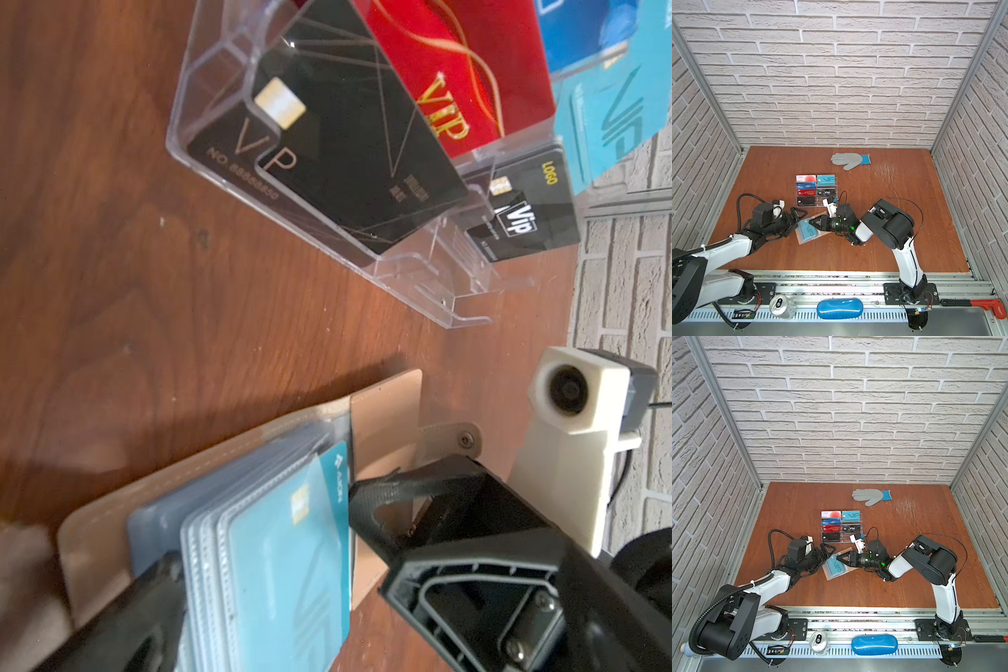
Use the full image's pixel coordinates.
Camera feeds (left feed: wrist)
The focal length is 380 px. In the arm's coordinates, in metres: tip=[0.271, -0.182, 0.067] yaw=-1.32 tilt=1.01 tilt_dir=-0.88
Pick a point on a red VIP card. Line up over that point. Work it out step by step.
Red VIP card: at (457, 71)
Going straight down, the gripper lands at: (274, 523)
Offset right in the image ≈ 0.049 m
Offset up in the image ≈ 0.131 m
Image right, in the arm's axes = (cos(yaw), sin(yaw)) = (cos(-1.32), sin(-1.32)) = (0.248, -0.969)
Image up, in the arm's axes = (-sin(yaw), cos(yaw)) = (0.969, 0.248)
Move = offset right · image right + offset up · image up = 0.049 · (0.248, -0.969) + 0.131 · (0.969, 0.248) = (0.139, -0.015) m
Target = tip + move = (0.271, -0.182) + (0.139, -0.015) = (0.410, -0.197) m
Distance to move = √(0.139² + (-0.015)²) = 0.140 m
Lined up to begin with (within 0.02 m)? 0.140 ≥ 0.02, so no
